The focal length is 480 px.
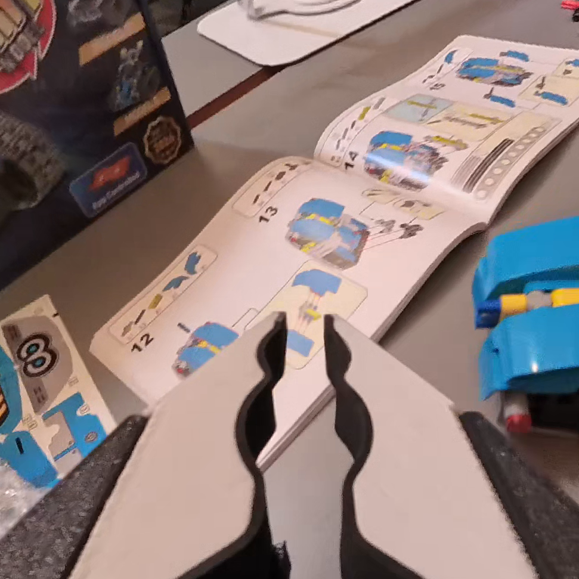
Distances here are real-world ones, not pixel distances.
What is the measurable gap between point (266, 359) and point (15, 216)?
0.25m

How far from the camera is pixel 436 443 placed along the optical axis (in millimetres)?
83

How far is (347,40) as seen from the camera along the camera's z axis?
45.0 cm

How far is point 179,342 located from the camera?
9.57 inches

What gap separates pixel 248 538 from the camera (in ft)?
0.22

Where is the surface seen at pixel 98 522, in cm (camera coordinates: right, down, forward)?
(-2.9, 3.6, 6.9)

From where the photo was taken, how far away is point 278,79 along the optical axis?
42.9 cm

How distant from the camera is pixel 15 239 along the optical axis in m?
0.31

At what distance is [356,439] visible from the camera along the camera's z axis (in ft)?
0.33

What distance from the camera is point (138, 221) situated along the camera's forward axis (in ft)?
1.09

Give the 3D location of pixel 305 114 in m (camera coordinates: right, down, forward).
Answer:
(0.013, -0.123, 0.381)

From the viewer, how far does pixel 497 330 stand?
0.528ft

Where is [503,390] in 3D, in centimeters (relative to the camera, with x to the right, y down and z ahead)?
(7.4, 3.6, 15.8)
